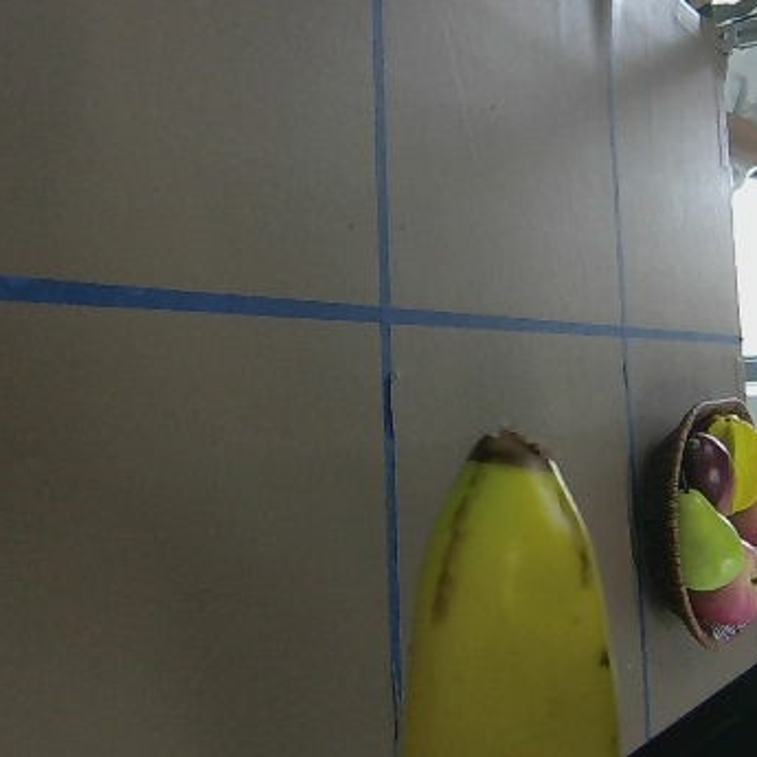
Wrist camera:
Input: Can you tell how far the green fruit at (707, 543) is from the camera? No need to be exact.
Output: 90 centimetres
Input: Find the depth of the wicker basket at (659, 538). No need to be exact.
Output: 94 centimetres
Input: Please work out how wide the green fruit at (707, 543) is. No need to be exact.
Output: 6 centimetres
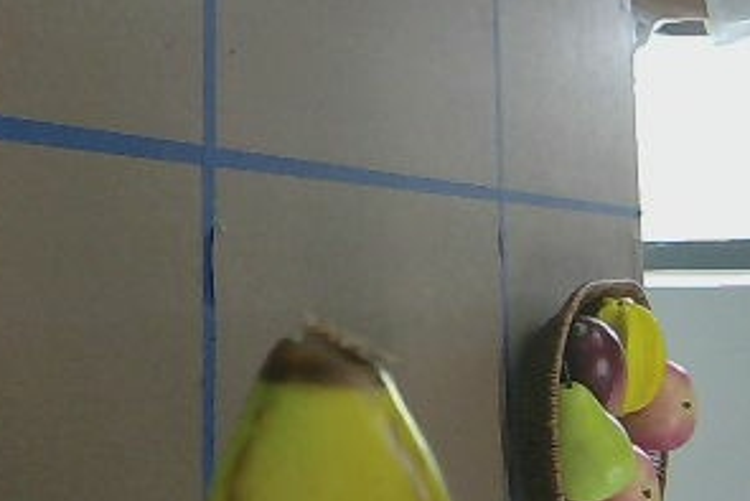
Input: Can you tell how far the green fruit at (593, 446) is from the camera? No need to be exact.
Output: 88 centimetres
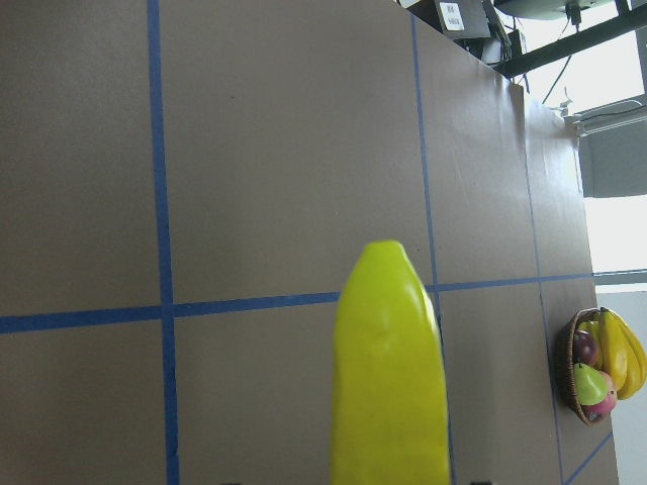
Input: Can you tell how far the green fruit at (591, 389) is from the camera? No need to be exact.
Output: 87 centimetres
